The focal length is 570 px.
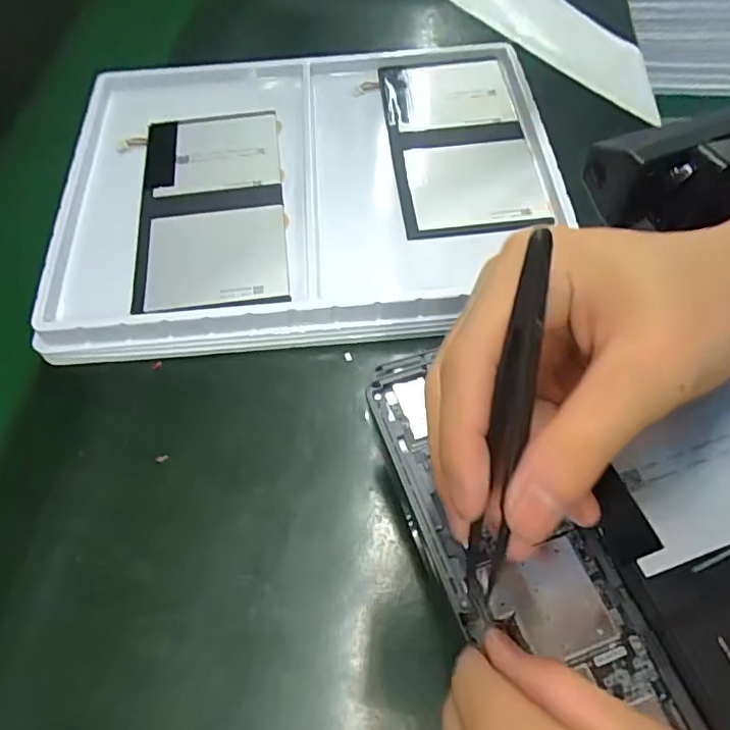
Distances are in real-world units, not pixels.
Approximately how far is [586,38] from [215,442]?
41.4 centimetres

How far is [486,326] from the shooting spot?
16.8cm

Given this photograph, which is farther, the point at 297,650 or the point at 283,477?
the point at 283,477

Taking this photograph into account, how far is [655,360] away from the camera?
0.163 m

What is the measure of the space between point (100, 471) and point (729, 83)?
878 millimetres

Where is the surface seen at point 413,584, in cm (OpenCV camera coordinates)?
(2.3, 10.3, 26.6)

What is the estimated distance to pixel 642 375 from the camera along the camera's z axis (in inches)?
6.36

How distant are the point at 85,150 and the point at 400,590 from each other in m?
0.355

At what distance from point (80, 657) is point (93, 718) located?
2.7 cm

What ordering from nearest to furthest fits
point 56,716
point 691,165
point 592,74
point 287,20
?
point 691,165, point 56,716, point 592,74, point 287,20

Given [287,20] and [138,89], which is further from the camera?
[287,20]

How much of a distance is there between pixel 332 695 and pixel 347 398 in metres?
0.146

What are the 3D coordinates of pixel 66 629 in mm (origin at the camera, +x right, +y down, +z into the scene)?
(-140, 124, 267)

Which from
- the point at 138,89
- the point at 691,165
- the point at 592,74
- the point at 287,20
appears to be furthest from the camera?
the point at 287,20

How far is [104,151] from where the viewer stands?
399mm

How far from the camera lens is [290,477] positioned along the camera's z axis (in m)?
0.300

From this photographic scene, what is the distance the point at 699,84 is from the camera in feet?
2.472

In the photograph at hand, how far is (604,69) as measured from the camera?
48.5 cm

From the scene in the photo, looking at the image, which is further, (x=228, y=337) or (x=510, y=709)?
(x=228, y=337)

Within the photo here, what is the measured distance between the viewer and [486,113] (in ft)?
1.311

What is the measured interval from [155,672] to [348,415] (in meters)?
0.152

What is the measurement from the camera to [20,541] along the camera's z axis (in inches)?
11.35

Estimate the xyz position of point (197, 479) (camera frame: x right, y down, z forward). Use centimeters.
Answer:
(-8.9, 6.1, 30.1)
